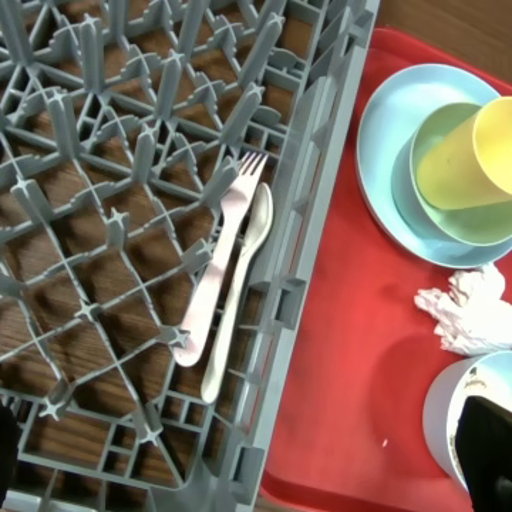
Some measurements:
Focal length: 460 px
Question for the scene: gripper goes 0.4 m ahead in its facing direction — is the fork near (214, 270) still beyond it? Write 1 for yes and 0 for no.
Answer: 0
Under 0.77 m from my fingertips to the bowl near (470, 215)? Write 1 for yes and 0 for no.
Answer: 1
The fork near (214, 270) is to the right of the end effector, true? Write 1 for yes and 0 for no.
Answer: 0
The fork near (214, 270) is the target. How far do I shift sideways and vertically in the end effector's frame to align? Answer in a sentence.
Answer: The gripper should go 0.016 m to the left and 0.076 m down.
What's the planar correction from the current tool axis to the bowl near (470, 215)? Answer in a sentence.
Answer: It's 0.197 m to the right and 0.067 m down in the gripper's frame.
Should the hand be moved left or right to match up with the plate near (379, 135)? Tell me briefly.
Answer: Looks like right.
